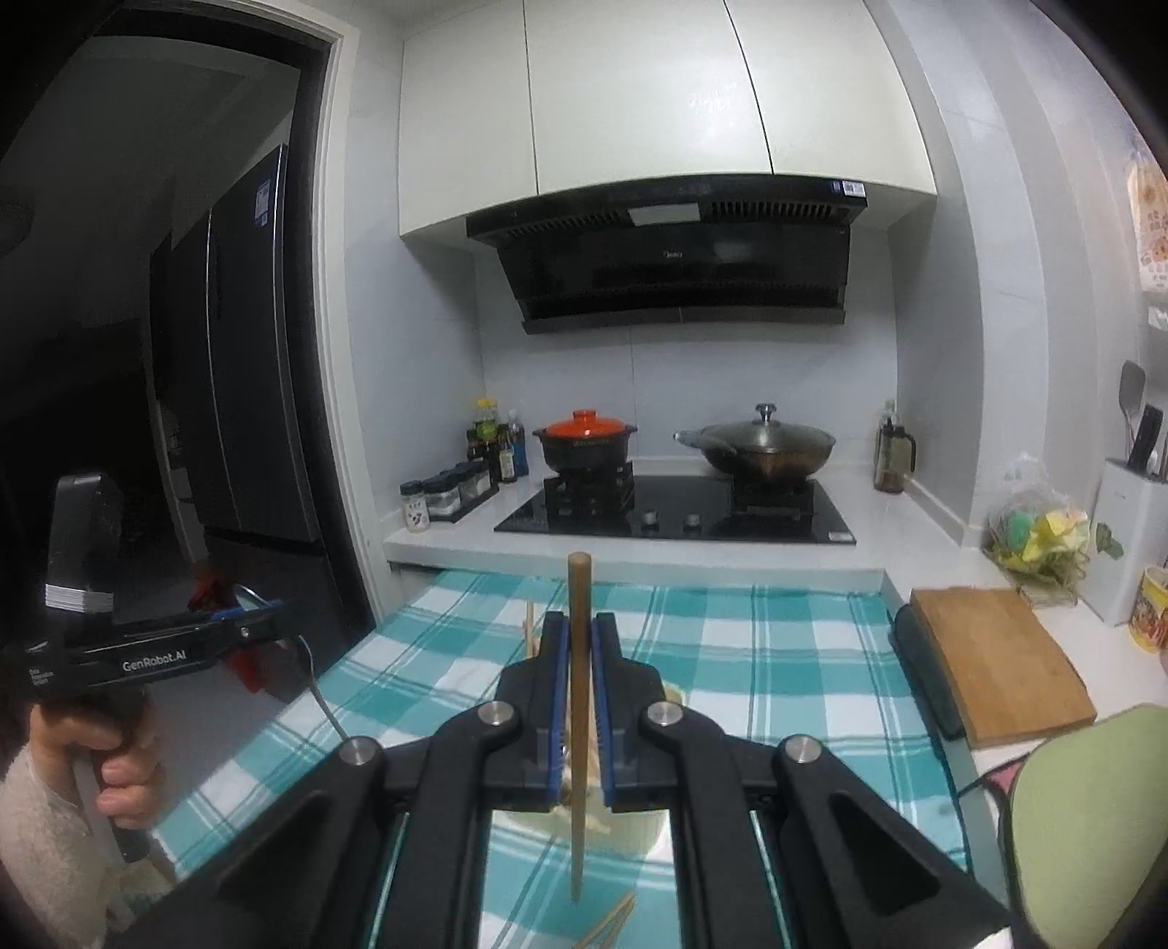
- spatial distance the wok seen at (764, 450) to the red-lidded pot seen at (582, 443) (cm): 39.7
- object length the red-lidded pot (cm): 20.4
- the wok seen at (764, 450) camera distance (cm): 81.6
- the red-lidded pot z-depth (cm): 99.3
